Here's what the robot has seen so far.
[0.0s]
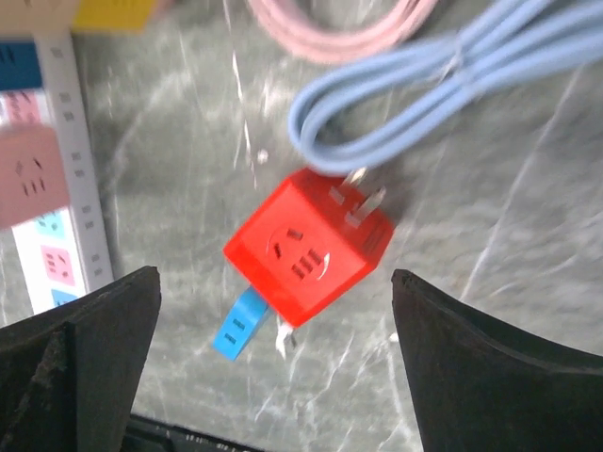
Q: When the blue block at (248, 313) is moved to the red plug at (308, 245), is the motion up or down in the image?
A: Up.
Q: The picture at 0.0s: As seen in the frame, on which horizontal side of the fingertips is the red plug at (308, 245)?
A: Right.
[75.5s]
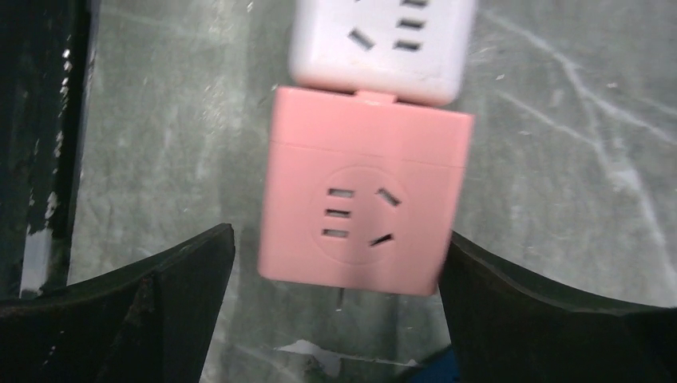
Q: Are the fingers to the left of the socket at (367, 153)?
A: Yep.
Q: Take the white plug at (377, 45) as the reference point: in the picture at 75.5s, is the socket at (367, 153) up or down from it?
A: Down.
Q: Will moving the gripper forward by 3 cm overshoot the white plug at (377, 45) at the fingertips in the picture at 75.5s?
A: Yep.
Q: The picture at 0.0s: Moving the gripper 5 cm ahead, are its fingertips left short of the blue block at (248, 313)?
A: Nope.
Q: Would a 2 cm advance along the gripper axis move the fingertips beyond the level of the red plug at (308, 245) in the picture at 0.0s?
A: Nope.
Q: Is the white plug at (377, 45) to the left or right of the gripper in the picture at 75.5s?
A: Right.
